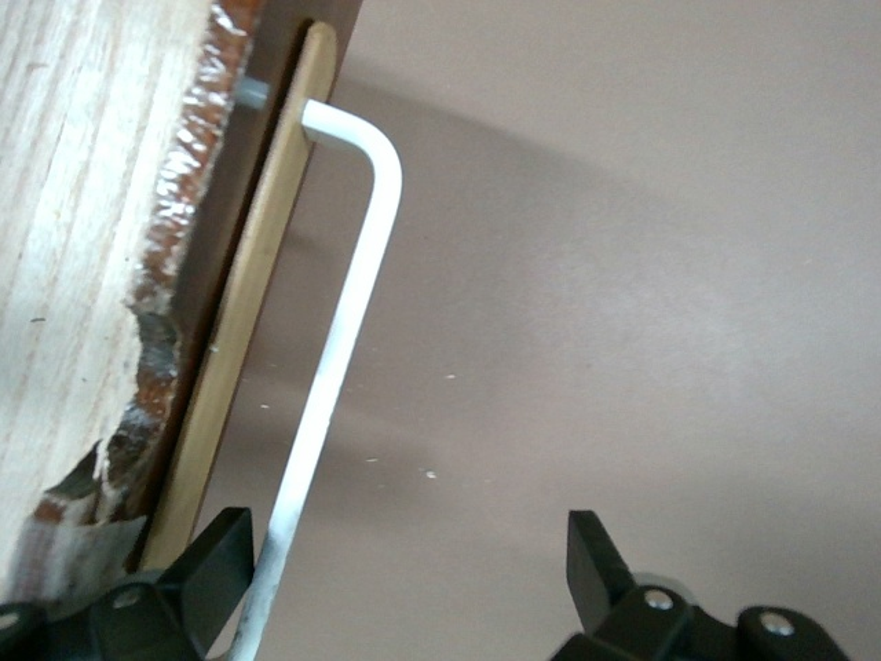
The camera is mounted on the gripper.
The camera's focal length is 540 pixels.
### In this picture, the bar near column 339, row 343 is left of the gripper or right?
left

